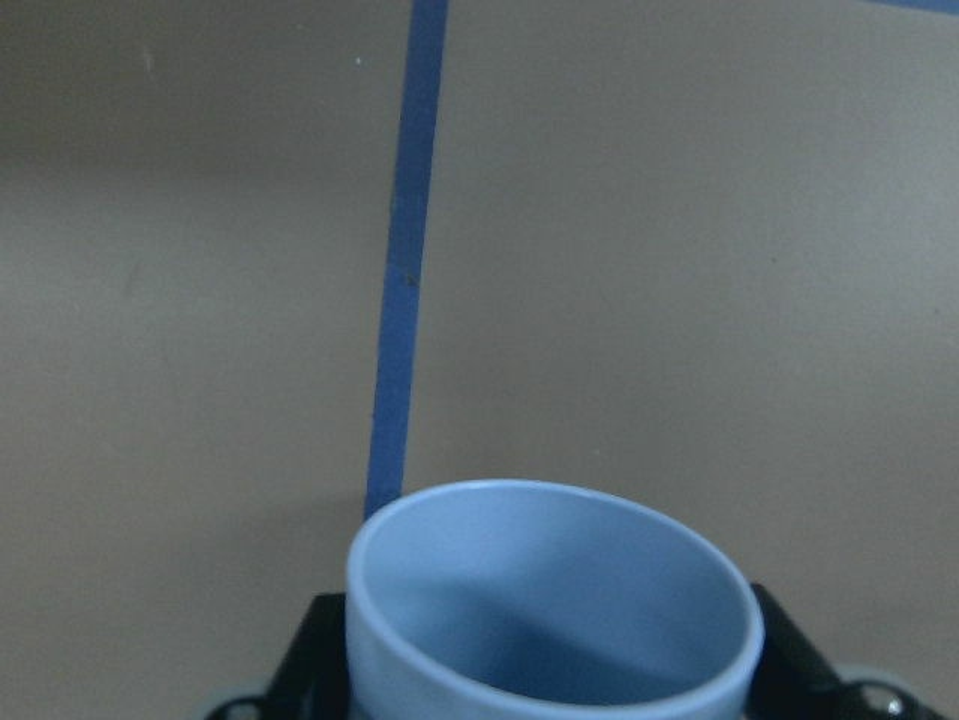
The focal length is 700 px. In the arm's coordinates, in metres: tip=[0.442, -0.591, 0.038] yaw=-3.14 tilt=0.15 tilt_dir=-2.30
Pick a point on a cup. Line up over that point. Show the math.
Cup: pixel (507, 599)
Going straight down, the gripper lands at: (533, 611)
Gap right in the picture ≈ -0.006 m
Gap up in the picture ≈ 0.003 m
Picture right, in the arm's axes = (cos(yaw), sin(yaw)) = (cos(-3.14), sin(-3.14)) = (-1.000, -0.002)
Picture up, in the arm's axes = (-sin(yaw), cos(yaw)) = (0.002, -1.000)
Move = gap right · picture right + gap up · picture up = -0.006 · (-1.000, -0.002) + 0.003 · (0.002, -1.000) = (0.006, -0.003) m
New position = tip + move = (0.442, -0.591) + (0.006, -0.003) = (0.448, -0.594) m
Distance to move = √(0.006² + (-0.003)²) = 0.007 m
Lined up to begin with (within 0.02 m)? 0.007 < 0.02, so yes
